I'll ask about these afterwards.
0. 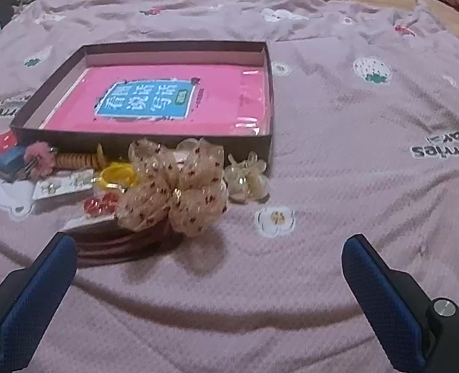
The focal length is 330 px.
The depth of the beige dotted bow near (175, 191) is 26.5 centimetres.
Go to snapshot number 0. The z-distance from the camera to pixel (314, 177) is 31.2 centimetres.
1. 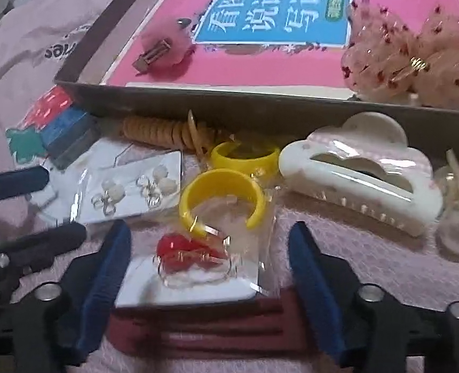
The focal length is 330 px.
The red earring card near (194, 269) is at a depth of 14.3 centimetres.
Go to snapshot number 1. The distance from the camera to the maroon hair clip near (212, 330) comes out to 13.6 centimetres.
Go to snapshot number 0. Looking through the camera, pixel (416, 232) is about 25.6 centimetres away.
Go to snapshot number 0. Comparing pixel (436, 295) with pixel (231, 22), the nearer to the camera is pixel (436, 295).
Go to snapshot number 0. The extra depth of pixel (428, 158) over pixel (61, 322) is 10.2 centimetres.
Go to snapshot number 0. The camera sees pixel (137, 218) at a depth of 23.3 centimetres.
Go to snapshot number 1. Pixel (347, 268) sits 9.4 centimetres from the camera.
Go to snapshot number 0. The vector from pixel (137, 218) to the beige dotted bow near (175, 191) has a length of 4.4 centimetres.
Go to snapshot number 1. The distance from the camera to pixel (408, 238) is 13.1 centimetres.
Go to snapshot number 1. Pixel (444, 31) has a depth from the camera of 13.7 centimetres.
